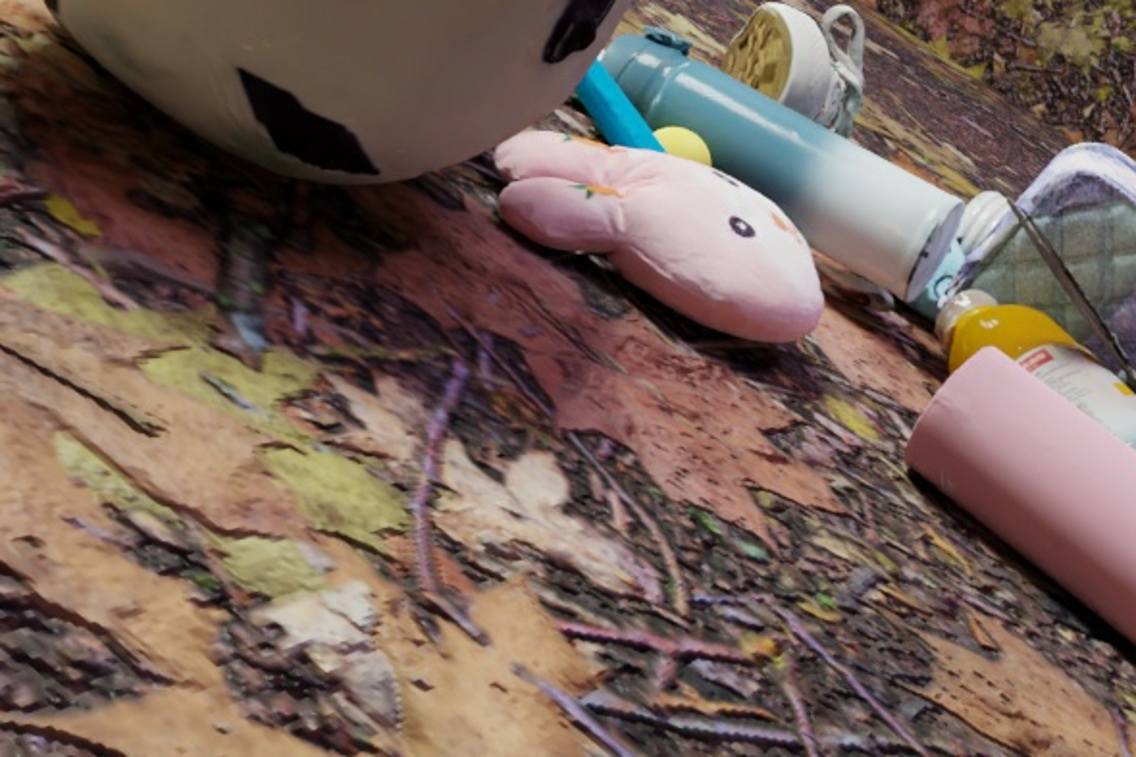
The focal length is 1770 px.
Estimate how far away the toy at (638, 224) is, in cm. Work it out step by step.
Edges: (498, 145), (825, 306)
Real size across the view ≈ 16.4 cm
Size in pixels = sqrt((825 - 498)^2 + (306 - 145)^2) = 364 px
Depth = focal length * real size / size in pixels = 1770 * 16.4 / 364 = 79.7 cm
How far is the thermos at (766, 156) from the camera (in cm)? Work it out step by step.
Edges: (600, 60), (952, 262)
Real size across the view ≈ 22.6 cm
Size in pixels = sqrt((952 - 600)^2 + (262 - 60)^2) = 406 px
Depth = focal length * real size / size in pixels = 1770 * 22.6 / 406 = 98.5 cm
